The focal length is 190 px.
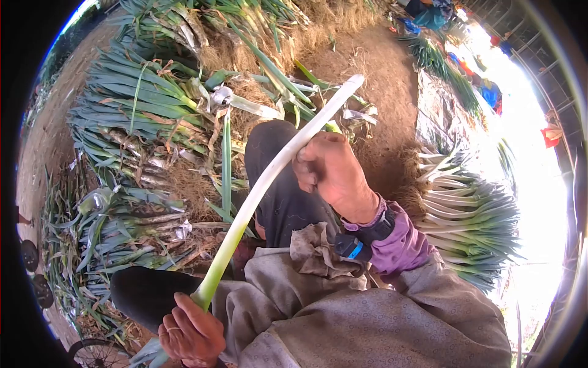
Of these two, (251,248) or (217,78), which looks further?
(217,78)

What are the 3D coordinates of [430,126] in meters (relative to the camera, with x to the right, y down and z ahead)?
(0.910, -0.454, 1.063)

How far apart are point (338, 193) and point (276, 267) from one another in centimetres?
19.5

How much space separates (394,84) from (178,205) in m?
1.432

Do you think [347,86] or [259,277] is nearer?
[347,86]

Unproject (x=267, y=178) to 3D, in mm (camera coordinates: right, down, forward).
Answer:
(-40, -13, 212)

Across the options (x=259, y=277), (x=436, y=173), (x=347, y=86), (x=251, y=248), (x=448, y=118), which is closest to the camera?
(x=347, y=86)

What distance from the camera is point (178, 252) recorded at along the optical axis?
0.580m

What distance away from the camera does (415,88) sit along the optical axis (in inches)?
45.59

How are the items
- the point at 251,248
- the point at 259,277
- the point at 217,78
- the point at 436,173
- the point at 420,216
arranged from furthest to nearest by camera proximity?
the point at 436,173
the point at 420,216
the point at 217,78
the point at 251,248
the point at 259,277

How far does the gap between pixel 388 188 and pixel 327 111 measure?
0.782m

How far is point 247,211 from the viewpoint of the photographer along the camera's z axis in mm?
204

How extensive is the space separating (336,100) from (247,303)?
0.356 meters

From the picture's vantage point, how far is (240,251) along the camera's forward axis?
44.0cm

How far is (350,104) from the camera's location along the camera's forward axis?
0.907 meters

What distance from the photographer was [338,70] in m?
0.930

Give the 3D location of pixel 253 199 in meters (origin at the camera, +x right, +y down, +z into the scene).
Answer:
(-0.055, 0.011, 0.208)

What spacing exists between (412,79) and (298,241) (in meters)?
1.577

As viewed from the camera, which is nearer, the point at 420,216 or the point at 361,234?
the point at 361,234

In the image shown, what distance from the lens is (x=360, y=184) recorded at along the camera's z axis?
0.217 metres

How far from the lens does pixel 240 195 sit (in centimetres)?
68.4

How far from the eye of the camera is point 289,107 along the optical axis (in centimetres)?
76.4

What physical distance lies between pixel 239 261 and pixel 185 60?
776 mm
